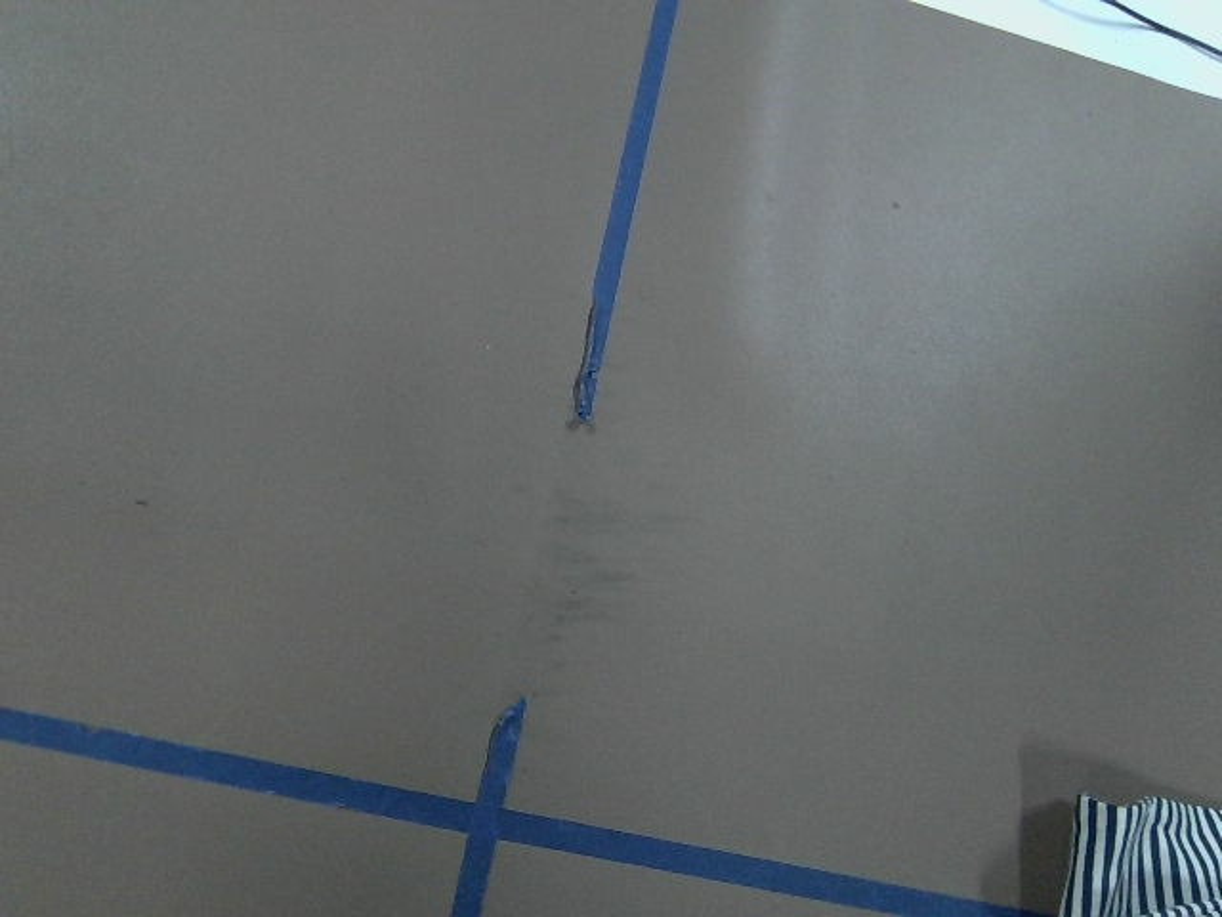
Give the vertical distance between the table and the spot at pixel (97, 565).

Its height is 0.0 in.

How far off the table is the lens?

It's 13.1 in up.

